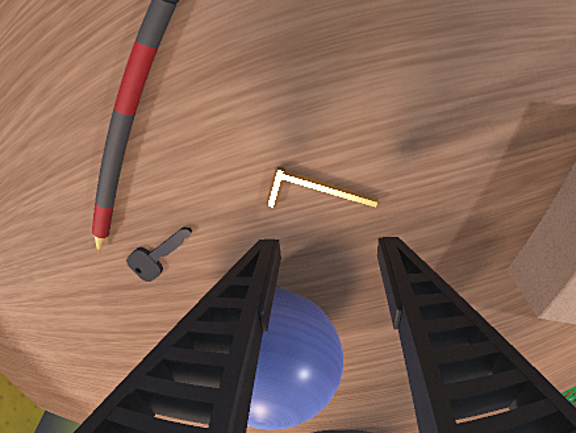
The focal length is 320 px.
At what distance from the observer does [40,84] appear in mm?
117

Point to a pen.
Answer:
(132, 92)

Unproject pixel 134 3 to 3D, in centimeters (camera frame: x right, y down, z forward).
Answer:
(-6.4, -8.1, 9.6)

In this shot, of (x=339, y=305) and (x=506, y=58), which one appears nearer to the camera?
(x=506, y=58)

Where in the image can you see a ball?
(295, 363)

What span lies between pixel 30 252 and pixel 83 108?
13.1 cm

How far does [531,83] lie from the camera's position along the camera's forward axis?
92 mm

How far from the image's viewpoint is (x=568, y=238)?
0.329 ft

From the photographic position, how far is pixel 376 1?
0.088 meters

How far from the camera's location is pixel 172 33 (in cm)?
10.2

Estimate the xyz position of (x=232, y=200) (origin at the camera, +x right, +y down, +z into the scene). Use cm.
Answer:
(-2.4, -0.7, 13.5)

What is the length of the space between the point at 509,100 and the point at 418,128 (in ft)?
0.136

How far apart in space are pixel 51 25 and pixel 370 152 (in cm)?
15.9

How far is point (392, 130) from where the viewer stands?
0.112 meters

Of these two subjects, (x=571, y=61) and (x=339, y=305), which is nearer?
(x=571, y=61)

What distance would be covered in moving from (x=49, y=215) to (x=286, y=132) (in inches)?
6.07

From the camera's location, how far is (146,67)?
0.338ft

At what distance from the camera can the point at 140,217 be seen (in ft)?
0.480

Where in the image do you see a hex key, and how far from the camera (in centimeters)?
(313, 184), 12.3 centimeters
